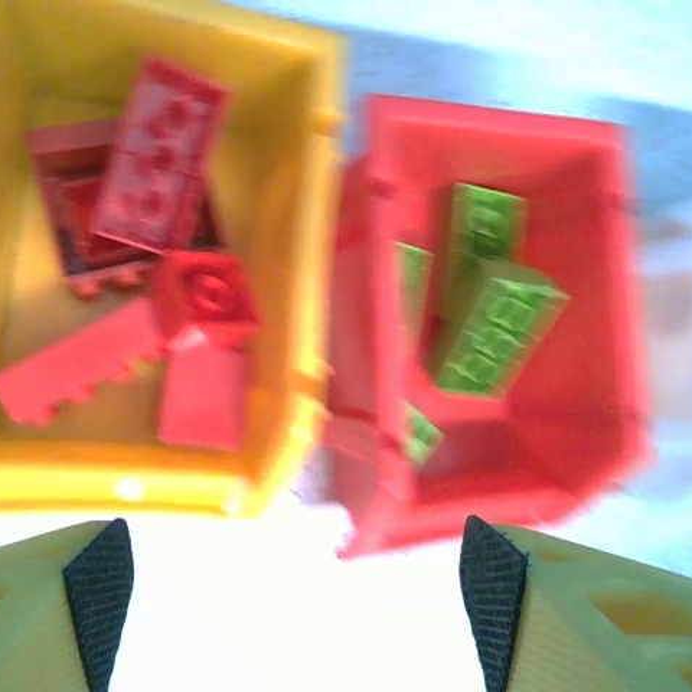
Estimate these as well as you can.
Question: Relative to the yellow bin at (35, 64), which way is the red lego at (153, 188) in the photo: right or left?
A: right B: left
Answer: A

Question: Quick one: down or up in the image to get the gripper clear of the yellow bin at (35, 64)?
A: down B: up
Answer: A

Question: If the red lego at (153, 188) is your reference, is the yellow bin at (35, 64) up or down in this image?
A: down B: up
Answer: B

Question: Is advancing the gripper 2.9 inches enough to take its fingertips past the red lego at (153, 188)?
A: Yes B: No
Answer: B

